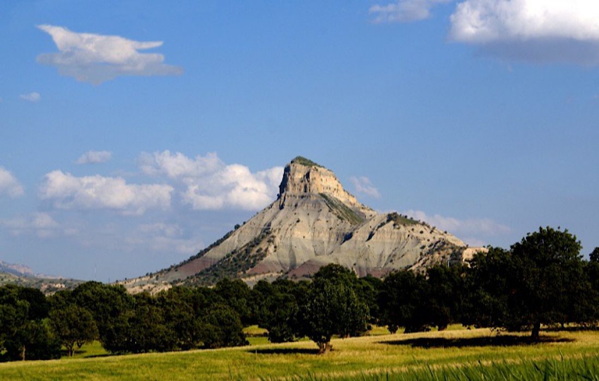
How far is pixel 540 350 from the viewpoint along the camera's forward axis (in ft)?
188

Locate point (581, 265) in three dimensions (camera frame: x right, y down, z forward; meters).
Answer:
(28.87, 7.71, 71.50)

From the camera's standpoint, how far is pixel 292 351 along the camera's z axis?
253ft

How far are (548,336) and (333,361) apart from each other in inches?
992

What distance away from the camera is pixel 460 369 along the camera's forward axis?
960 centimetres

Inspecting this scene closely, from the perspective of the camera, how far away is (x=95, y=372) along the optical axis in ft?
200

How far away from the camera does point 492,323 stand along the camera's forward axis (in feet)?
233

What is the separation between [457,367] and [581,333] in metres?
73.6

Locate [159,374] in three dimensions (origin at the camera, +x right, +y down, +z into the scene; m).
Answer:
(-11.77, 15.43, 58.72)

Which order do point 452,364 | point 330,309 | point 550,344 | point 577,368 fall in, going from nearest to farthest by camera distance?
point 577,368 → point 452,364 → point 550,344 → point 330,309

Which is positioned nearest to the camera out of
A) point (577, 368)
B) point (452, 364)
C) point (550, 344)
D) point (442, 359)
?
point (577, 368)

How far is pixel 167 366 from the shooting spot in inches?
2515

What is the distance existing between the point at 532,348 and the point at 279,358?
2342 centimetres

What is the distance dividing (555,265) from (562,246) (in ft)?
11.5

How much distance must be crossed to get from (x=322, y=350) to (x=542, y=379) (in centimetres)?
6691

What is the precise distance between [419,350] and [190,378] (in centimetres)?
2389

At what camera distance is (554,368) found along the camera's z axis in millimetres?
8766

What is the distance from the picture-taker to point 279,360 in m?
66.3

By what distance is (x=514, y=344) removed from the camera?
68.6m

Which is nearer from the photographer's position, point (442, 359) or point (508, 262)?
point (442, 359)

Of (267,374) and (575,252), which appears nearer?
(267,374)

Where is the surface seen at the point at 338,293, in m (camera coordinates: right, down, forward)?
(4.42, 11.64, 79.31)

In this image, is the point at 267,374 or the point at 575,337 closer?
the point at 267,374
